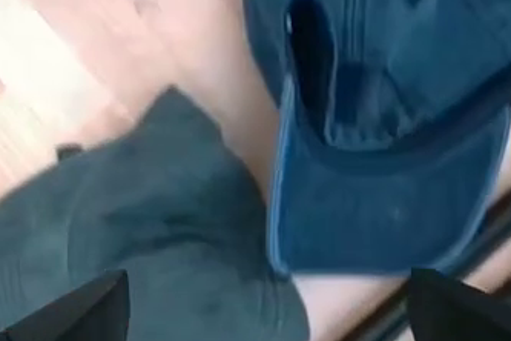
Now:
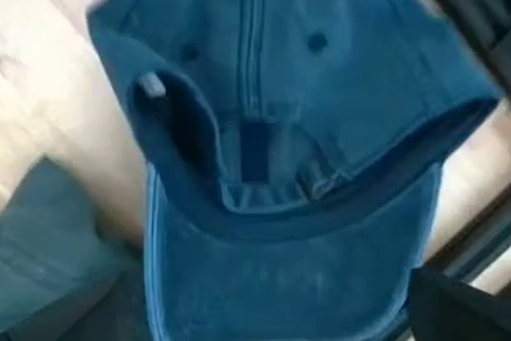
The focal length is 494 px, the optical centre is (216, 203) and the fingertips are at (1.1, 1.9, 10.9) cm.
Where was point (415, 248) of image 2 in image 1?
[485, 187]
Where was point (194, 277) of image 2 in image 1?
[297, 197]
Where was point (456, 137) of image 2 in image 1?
out of view
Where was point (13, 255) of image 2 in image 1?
[146, 163]
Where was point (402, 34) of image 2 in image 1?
out of view
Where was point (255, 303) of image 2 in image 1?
[341, 229]
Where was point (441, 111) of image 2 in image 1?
out of view
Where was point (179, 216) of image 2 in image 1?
[296, 133]
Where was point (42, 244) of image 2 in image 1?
[173, 155]
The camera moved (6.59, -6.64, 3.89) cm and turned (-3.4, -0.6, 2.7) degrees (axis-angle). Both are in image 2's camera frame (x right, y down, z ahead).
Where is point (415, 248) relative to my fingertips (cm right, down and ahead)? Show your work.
Same point in image 1: (485, 187)
Lens distortion: small
Without the rotation = (485, 187) rotated by (3.4, 0.6, -2.7) degrees = (491, 144)
Shift in y = 144 - 248 = -104 px
Pixels from centre = 144 - 203 = -59 px
Depth = (focal length * move down - pixels from centre * move ahead) / shift = (494 * (-6.64) - (-59) * 3.89) / (-104) = (-3280.16 - (-229.51)) / (-104) = -3050.65 / (-104) = 29.3 cm
Right of the camera = (x - centre x) * depth / focal length = (415 - 216) * 29.3 / 494 = 11.8 cm
Down from the camera = (y - centre y) * depth / focal length = (248 - 203) * 29.3 / 494 = 2.7 cm
Offset = (right, down, depth) - fingertips = (11.8, 2.7, 29.3) - (1.1, 1.9, 10.9) = (10.7, 0.8, 18.4) cm
Is that point where the fingertips would close? no
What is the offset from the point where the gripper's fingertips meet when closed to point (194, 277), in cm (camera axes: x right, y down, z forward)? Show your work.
Same point in image 1: (297, 197)
Lens distortion: small
Without the rotation = (297, 197) rotated by (3.4, 0.6, -2.7) degrees = (301, 164)
Shift in y = 164 - 277 = -113 px
Pixels from centre = 164 - 203 = -39 px
Depth = (focal length * move down - pixels from centre * move ahead) / shift = (494 * (-6.64) - (-39) * 3.89) / (-113) = (-3280.16 - (-151.71)) / (-113) = -3128.45 / (-113) = 27.7 cm
Right of the camera = (x - centre x) * depth / focal length = (194 - 216) * 27.7 / 494 = -1.2 cm
Down from the camera = (y - centre y) * depth / focal length = (277 - 203) * 27.7 / 494 = 4.1 cm
Offset = (right, down, depth) - fingertips = (-1.2, 4.1, 27.7) - (1.1, 1.9, 10.9) = (-2.3, 2.2, 16.8) cm
Is that point where the fingertips would close? no
